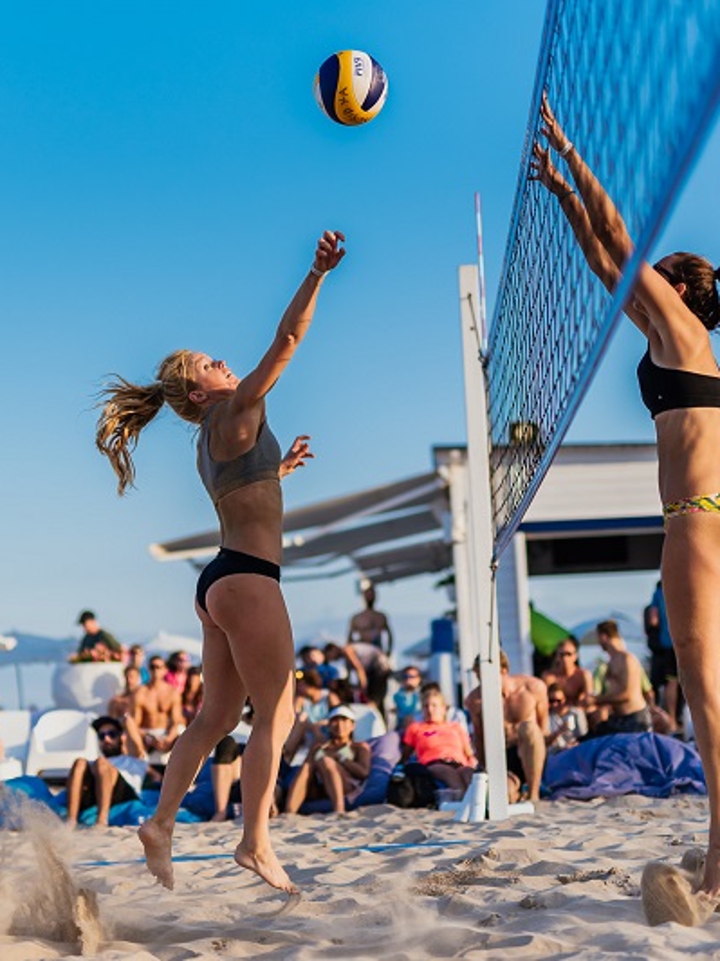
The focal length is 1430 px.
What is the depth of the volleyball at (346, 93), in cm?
520.7
